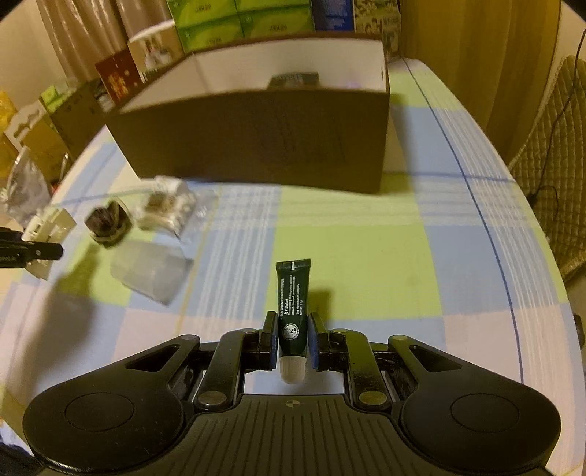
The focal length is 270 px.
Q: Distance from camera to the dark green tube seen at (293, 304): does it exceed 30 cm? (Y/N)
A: N
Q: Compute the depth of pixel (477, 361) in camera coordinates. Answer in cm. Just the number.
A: 16.7
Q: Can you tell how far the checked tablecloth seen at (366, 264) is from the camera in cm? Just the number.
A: 23.1
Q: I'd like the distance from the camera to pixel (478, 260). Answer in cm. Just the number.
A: 21.4
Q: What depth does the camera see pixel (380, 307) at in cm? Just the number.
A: 20.7
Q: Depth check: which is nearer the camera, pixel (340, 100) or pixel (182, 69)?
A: pixel (340, 100)
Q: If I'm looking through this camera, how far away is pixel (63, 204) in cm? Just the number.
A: 36.3
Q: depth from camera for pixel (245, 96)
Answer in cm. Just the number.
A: 20.7
